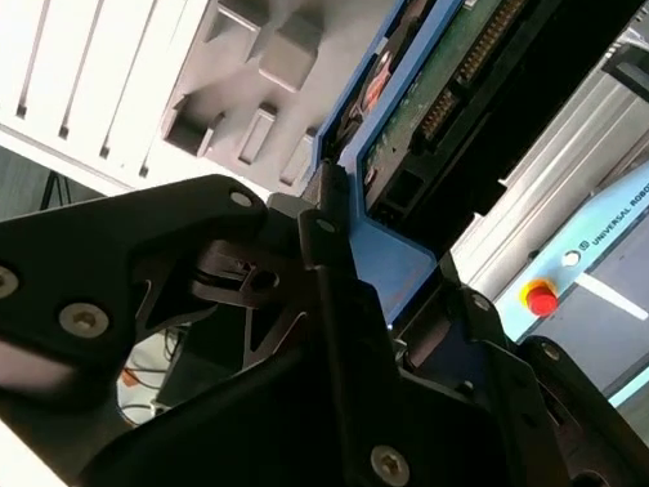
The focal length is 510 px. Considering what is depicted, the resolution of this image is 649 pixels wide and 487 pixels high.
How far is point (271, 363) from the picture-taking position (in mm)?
84

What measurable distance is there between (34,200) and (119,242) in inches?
62.04

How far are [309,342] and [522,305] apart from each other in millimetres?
478

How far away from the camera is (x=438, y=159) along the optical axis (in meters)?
0.128

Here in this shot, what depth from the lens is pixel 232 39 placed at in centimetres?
43.3

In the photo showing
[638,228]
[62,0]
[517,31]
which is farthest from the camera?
[638,228]

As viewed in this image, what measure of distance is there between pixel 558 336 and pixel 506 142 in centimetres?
48.8

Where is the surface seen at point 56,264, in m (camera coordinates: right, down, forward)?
(-0.040, 0.003, 0.077)

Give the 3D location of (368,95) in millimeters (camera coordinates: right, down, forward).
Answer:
(18, -58, 203)

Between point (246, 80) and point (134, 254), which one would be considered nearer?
point (134, 254)

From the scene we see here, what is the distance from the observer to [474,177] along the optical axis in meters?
0.129

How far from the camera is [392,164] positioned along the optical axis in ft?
0.451

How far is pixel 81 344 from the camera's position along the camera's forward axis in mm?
68

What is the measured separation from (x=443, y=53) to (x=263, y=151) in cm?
35.5

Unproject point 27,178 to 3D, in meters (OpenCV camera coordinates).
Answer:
(-0.812, -0.178, 1.416)

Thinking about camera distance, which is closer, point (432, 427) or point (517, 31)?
point (432, 427)

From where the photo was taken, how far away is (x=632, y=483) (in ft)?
0.308

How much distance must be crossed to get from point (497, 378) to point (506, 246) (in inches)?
18.17

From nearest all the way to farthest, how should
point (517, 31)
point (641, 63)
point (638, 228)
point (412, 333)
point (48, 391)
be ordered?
point (48, 391)
point (517, 31)
point (412, 333)
point (641, 63)
point (638, 228)

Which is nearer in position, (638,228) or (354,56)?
(354,56)

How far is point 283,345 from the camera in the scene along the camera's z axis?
10.1 cm

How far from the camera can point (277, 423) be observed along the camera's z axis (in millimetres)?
74

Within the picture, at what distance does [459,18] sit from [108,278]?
0.362 ft
